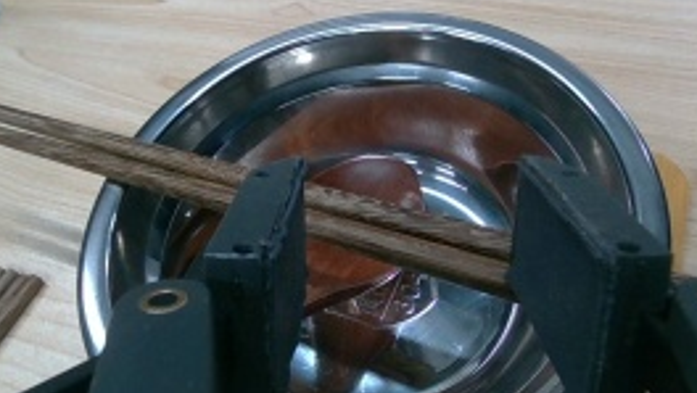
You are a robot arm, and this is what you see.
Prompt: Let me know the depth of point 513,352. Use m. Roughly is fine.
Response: 0.13

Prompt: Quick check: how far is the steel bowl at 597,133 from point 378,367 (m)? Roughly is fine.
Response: 0.08

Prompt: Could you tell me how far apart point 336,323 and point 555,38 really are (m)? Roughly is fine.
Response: 0.15

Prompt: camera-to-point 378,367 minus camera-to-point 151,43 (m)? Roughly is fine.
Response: -0.12

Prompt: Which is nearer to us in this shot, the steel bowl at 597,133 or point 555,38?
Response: steel bowl at 597,133

